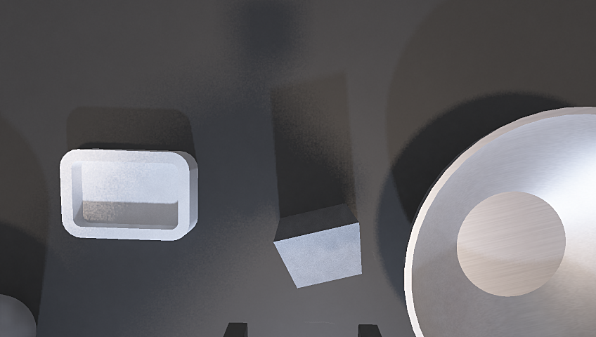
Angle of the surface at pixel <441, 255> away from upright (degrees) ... 56
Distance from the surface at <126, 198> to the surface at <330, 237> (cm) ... 13.6
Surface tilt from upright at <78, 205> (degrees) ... 0
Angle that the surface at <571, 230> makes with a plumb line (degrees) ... 59
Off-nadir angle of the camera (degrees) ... 5
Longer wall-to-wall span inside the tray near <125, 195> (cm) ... 6.6
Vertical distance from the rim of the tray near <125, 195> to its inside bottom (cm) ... 0.9
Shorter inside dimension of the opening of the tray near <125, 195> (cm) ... 4.2
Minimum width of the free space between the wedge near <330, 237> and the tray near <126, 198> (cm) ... 5.5
